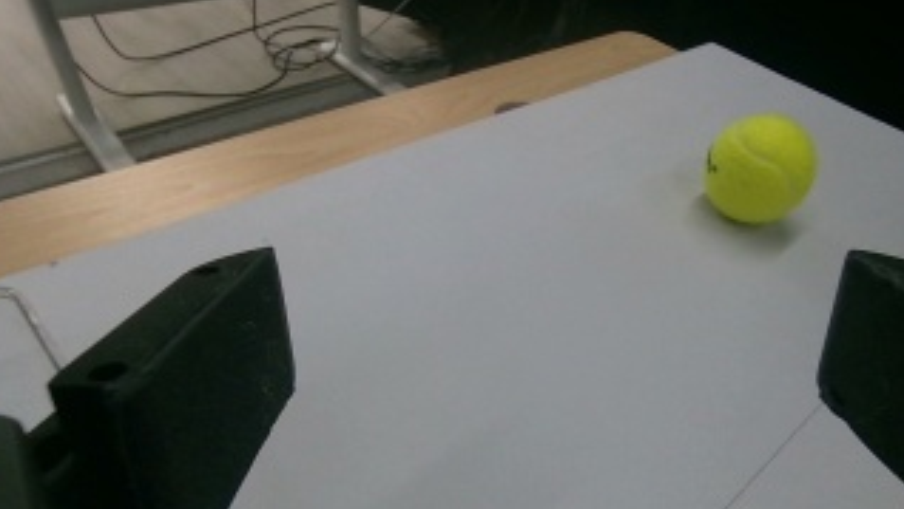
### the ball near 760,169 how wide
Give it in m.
My estimate is 0.06 meters.

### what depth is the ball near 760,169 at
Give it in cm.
Estimated at 36 centimeters.

